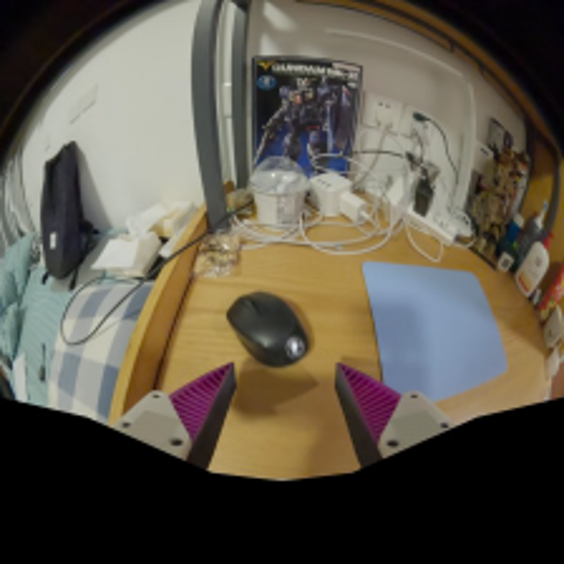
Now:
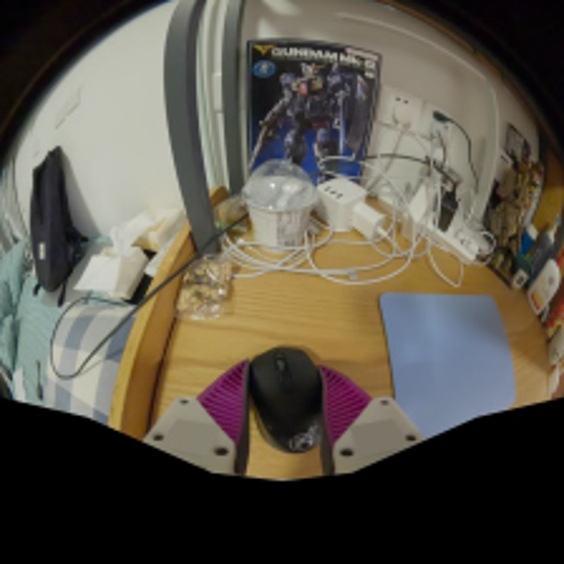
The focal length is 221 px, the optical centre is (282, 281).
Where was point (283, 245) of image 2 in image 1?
[281, 223]
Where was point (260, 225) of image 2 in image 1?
[263, 207]
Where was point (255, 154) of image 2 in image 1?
[259, 153]
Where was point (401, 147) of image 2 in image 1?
[383, 145]
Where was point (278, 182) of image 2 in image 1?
[277, 173]
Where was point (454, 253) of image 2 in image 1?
[435, 235]
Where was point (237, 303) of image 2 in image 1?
[244, 266]
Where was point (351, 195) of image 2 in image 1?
[338, 185]
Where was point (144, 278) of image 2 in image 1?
[159, 258]
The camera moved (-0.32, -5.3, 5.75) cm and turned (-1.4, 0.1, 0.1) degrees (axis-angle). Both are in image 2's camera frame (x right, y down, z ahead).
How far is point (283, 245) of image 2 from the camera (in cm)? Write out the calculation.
In image 1: (281, 223)
Lens distortion: small
Corrected for the turn = (281, 223) rotated by (1.4, -0.1, -0.1) degrees = (280, 217)
Parallax in y = 217 - 245 = -28 px
Pixels from centre = 217 - 281 = -64 px
Depth = (focal length · move down - pixels from centre · move ahead) / parallax = (221 · (-5.3) - (-64) · 5.75) / (-28) = (-1171.3 - (-368)) / (-28) = -803.3 / (-28) = 28.7 cm
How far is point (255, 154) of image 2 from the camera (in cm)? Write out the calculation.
In image 1: (259, 153)
Lens distortion: too large to triangulate
Depth ≈ 31.4 cm
